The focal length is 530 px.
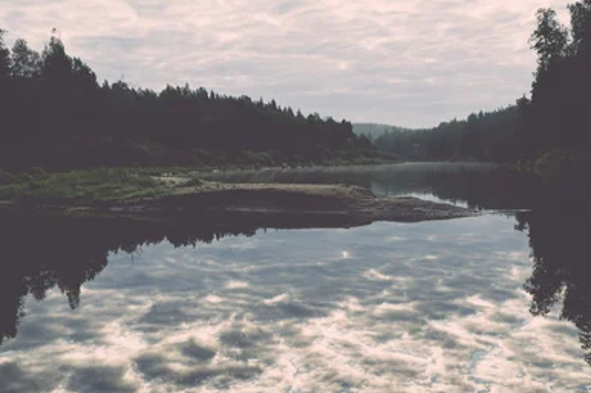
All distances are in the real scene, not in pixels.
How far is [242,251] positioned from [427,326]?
1186 cm

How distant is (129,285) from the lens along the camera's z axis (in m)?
17.4

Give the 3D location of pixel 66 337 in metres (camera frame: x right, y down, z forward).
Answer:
(-5.11, 3.21, 12.43)

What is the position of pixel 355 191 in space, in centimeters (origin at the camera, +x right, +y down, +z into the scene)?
(483, -33, 4157)

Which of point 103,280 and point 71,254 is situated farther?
point 71,254

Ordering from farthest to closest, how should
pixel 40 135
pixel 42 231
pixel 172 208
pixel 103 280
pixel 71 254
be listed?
pixel 40 135 → pixel 172 208 → pixel 42 231 → pixel 71 254 → pixel 103 280

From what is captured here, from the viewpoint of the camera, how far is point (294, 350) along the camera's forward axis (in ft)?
35.7

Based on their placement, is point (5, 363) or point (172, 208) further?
point (172, 208)

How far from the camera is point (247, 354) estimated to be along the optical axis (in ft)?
35.5

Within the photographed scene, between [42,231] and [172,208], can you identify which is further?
[172,208]

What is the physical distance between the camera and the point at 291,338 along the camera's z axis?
457 inches

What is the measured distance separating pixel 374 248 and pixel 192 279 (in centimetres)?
833

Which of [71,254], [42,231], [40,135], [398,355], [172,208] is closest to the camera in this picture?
[398,355]

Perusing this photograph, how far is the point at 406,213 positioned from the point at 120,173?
4069 centimetres

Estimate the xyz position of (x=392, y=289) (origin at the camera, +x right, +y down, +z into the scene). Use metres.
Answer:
(2.97, 2.85, 15.75)

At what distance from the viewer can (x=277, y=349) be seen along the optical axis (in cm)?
1102

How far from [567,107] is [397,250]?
6091 cm

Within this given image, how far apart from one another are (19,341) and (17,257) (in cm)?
1064

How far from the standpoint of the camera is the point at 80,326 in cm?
1320

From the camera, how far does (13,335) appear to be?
41.5 feet

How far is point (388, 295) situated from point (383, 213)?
18818mm

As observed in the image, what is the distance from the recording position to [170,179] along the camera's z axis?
176 ft

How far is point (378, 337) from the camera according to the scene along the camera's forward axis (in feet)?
37.8
